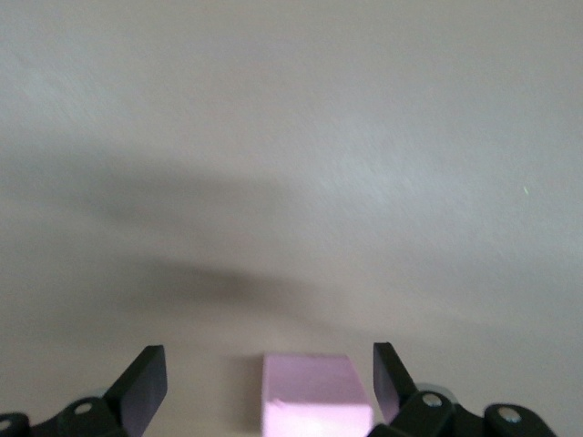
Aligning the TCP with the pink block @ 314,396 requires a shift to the right.
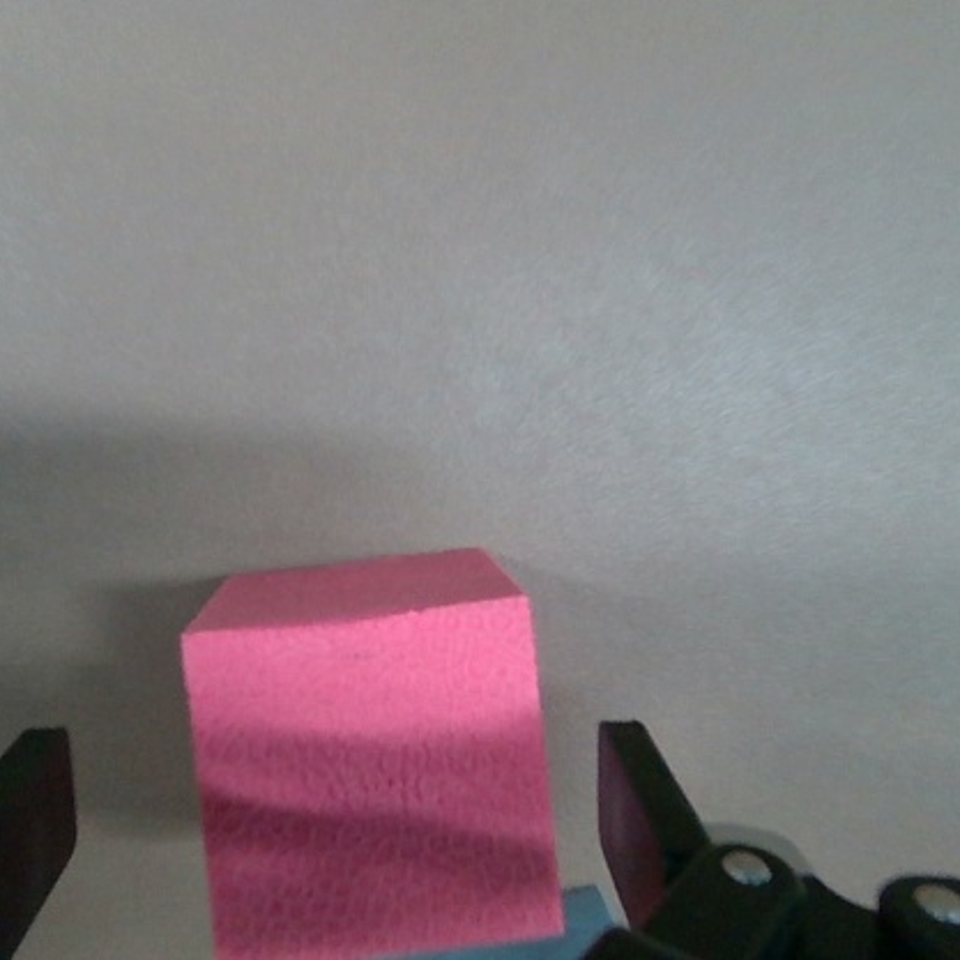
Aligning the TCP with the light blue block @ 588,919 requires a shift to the right.
